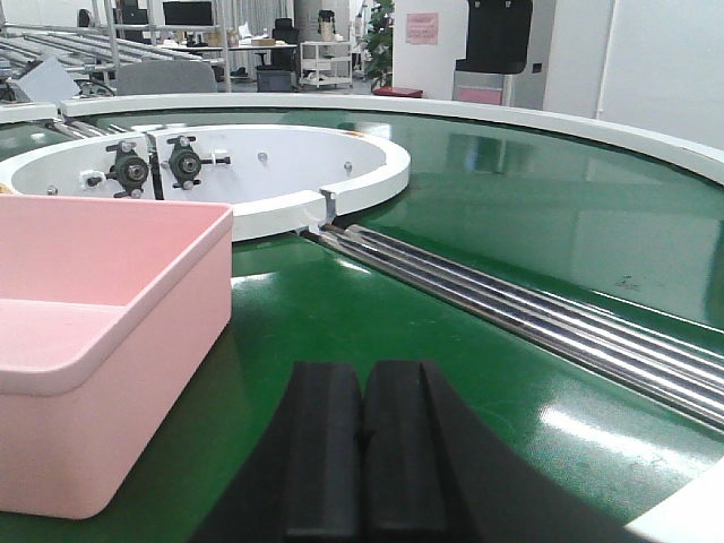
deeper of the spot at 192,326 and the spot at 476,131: The spot at 476,131
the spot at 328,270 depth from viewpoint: 23 inches
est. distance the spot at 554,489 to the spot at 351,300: 18 inches
